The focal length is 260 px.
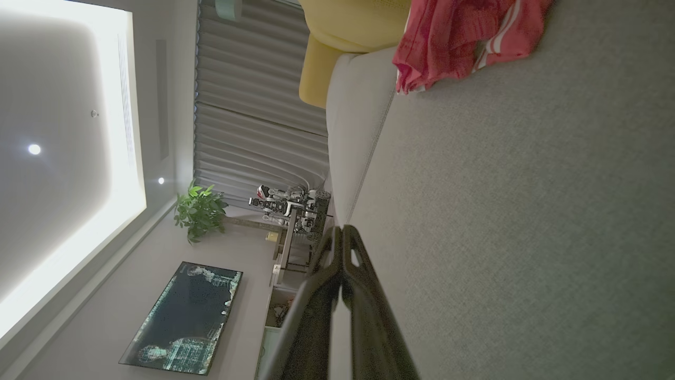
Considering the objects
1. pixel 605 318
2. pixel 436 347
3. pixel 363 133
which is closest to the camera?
pixel 605 318

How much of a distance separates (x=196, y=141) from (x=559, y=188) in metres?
4.674

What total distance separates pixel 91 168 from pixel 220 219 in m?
1.666

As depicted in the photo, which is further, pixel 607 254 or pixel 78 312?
pixel 78 312

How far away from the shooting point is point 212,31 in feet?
10.917

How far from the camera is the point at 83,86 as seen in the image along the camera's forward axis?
222.3cm

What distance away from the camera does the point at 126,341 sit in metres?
2.357

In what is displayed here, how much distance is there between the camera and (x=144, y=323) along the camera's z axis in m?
2.496

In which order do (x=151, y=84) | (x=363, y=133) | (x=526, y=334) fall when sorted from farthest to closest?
(x=151, y=84) → (x=363, y=133) → (x=526, y=334)

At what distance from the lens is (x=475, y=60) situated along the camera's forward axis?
21.3 centimetres

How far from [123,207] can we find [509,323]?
4.103 m

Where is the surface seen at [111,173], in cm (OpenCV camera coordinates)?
(-255.3, -42.4, 285.7)

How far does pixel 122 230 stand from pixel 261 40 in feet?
9.778

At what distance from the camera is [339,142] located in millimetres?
1044

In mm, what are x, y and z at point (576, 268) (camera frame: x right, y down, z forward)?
(126, 30, 134)

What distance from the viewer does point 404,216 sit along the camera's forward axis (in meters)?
0.295

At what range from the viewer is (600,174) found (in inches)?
4.99

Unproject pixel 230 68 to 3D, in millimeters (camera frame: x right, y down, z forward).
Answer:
(-1476, -1971, 3543)

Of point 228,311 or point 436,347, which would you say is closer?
point 436,347

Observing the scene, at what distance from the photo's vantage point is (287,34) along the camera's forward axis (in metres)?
3.349

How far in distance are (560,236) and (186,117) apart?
4.594 meters

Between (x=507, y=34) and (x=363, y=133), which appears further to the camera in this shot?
(x=363, y=133)

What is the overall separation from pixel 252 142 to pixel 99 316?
9.308 ft
